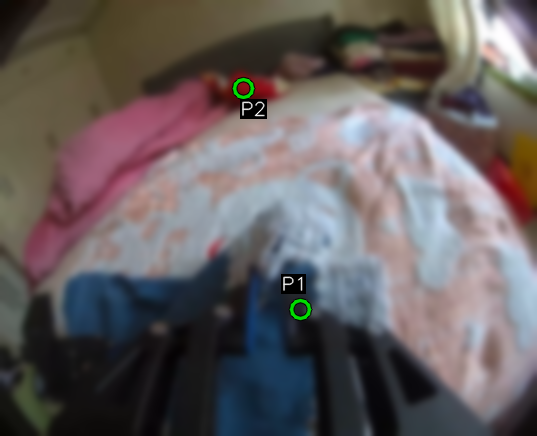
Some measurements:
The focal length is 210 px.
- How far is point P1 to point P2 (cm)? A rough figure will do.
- Best guess: 104 centimeters.
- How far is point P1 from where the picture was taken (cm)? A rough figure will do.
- Depth: 8 centimeters.
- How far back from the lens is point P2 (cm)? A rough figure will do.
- Somewhere near 86 centimeters.
